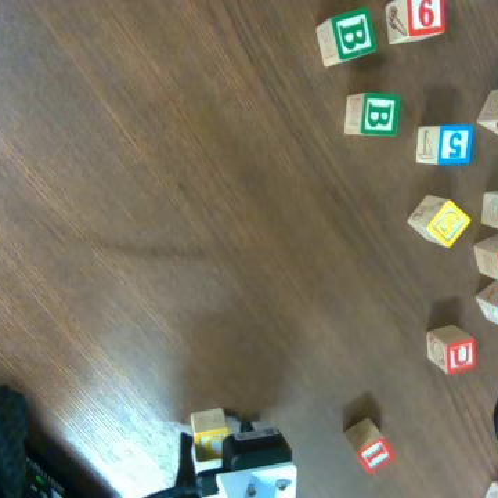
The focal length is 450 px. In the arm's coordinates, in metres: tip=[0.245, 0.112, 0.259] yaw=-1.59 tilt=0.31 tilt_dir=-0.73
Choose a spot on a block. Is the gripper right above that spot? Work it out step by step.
Block: pixel (437, 220)
Where the gripper would land: (176, 217)
Gap right in the picture ~ 0.211 m
Gap up in the picture ~ -0.002 m
Picture right, in the arm's axes = (cos(yaw), sin(yaw)) = (cos(-1.59), sin(-1.59)) = (-0.019, -1.000)
Picture up, in the arm's axes = (-sin(yaw), cos(yaw)) = (1.000, -0.019)
Move = gap right * picture right + gap up * picture up = 0.211 * (-0.019, -1.000) + (-0.002) * (1.000, -0.019) = (-0.006, -0.211) m
New position = tip + move = (0.245, 0.112) + (-0.006, -0.211) = (0.239, -0.099) m
Distance to move = sqrt((-0.006)**2 + (-0.211)**2) = 0.211 m
Lined up (within 0.02 m)? 0.211 >= 0.02, so no
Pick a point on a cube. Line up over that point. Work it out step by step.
Cube: pixel (346, 35)
Where the gripper would land: (176, 217)
Gap right in the picture ~ 0.120 m
Gap up in the picture ~ 0.133 m
Picture right, in the arm's axes = (cos(yaw), sin(yaw)) = (cos(-1.59), sin(-1.59)) = (-0.019, -1.000)
Picture up, in the arm's axes = (-sin(yaw), cos(yaw)) = (1.000, -0.019)
Move = gap right * picture right + gap up * picture up = 0.120 * (-0.019, -1.000) + 0.133 * (1.000, -0.019) = (0.131, -0.123) m
New position = tip + move = (0.245, 0.112) + (0.131, -0.123) = (0.376, -0.011) m
Distance to move = sqrt(0.131**2 + (-0.123)**2) = 0.180 m
Already lined up (within 0.02 m)? 0.180 >= 0.02, so no
